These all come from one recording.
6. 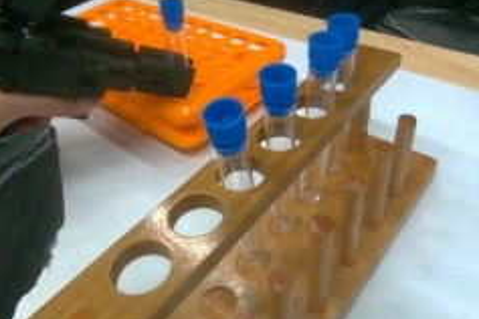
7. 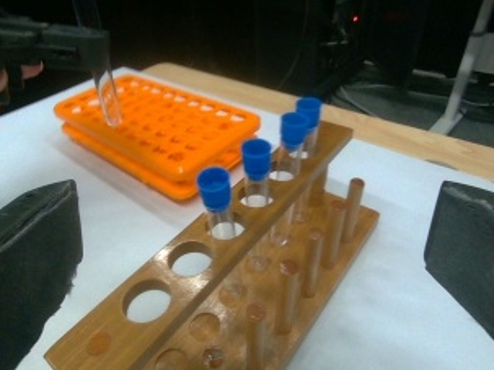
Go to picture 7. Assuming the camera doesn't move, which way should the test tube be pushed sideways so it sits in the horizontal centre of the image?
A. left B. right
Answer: B.
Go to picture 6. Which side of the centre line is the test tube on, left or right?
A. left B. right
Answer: B.
